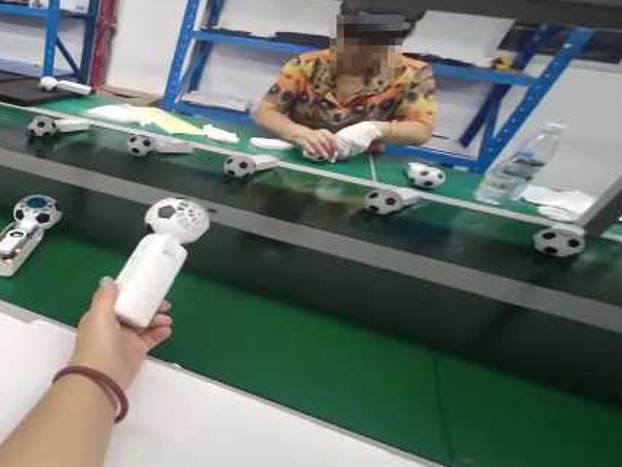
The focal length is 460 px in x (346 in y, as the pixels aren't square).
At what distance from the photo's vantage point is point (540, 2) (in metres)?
0.92

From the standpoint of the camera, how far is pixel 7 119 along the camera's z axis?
3.723ft

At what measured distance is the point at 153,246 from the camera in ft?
1.38

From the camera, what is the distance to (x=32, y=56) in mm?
3135

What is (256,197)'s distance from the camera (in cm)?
143.3

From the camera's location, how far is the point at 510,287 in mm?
841

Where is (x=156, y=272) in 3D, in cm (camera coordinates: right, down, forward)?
(-13.3, 5.0, 41.1)

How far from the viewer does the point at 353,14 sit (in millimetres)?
1134

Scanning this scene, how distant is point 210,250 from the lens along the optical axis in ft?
4.86

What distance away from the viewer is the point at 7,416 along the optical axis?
0.31 metres
